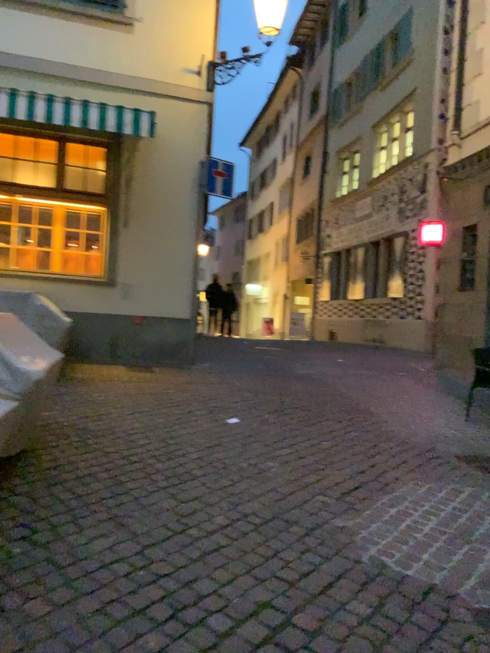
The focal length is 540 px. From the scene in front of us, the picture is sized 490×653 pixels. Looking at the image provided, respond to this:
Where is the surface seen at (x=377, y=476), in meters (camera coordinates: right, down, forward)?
(0.96, 1.13, 3.91)

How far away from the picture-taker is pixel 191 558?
8.29 feet

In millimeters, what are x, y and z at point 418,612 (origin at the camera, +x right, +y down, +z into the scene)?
(735, 1233, 2291)

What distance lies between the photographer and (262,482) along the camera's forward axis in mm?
3580

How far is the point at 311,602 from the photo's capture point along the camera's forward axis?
2.28 meters

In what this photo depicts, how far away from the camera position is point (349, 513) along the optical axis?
3234mm

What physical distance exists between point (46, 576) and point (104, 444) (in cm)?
171

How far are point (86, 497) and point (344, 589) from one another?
1478mm

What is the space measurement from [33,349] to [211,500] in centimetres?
146

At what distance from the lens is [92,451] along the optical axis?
12.3 ft

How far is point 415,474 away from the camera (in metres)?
4.07

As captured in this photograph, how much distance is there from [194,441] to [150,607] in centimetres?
214

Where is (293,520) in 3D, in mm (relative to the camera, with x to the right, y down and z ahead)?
(278, 1129, 3055)

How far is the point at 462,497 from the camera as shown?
368 centimetres

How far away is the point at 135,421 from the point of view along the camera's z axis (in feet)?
15.1

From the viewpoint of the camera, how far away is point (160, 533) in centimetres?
273
